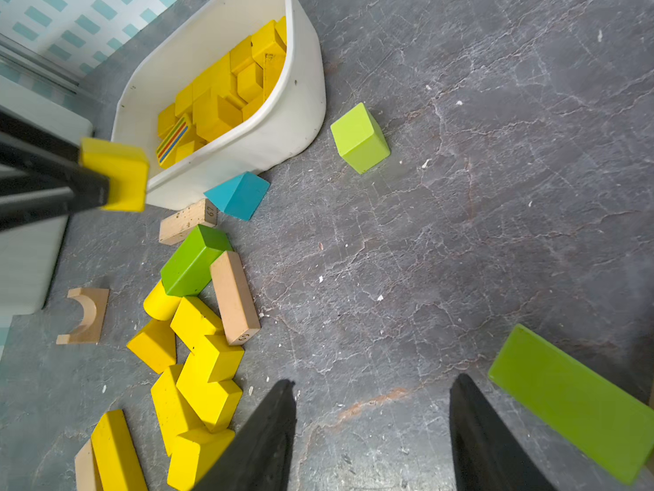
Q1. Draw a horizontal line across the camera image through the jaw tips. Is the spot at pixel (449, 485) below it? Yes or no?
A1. yes

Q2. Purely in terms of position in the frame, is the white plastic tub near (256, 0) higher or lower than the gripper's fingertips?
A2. higher

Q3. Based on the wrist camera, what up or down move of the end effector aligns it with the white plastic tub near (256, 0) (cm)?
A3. 14.9 cm up

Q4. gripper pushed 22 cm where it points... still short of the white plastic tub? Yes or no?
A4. yes

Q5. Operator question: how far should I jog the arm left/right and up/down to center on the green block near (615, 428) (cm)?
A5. 9.8 cm right, then 3.0 cm down

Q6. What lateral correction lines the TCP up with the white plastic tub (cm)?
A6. 11.3 cm left

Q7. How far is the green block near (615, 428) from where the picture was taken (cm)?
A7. about 11.8 cm

